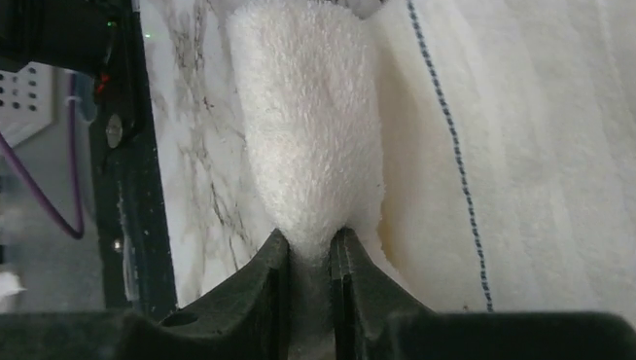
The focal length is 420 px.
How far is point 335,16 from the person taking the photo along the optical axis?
14.2cm

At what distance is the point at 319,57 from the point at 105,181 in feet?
1.09

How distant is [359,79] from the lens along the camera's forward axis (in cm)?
14.0

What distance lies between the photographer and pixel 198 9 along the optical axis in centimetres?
30.5

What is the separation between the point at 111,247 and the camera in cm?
38.4

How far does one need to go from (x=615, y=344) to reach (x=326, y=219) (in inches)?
3.86

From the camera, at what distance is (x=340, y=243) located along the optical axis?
12.2 centimetres

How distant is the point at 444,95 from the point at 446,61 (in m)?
0.01

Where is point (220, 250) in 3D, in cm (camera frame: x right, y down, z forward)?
(-6.3, 4.6, 27.5)

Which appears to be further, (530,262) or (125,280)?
(125,280)

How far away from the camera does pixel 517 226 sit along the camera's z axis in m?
0.14

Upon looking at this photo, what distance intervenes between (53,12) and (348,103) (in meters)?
0.32

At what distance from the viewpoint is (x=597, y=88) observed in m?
0.13

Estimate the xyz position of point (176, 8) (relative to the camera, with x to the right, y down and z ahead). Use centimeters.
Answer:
(-10.8, -13.2, 32.7)

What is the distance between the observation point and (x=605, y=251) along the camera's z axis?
125mm

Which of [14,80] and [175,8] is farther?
[14,80]

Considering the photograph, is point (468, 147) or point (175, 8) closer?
point (468, 147)

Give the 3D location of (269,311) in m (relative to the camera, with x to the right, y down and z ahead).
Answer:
(-0.009, 0.024, 0.076)

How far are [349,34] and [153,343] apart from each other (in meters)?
0.13

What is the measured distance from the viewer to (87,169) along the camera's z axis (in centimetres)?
43.7

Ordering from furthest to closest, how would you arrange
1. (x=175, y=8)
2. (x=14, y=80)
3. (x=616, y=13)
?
(x=14, y=80) → (x=175, y=8) → (x=616, y=13)

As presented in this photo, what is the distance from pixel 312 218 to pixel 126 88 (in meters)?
0.30

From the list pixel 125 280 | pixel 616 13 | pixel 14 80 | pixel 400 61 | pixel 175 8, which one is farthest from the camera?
pixel 14 80
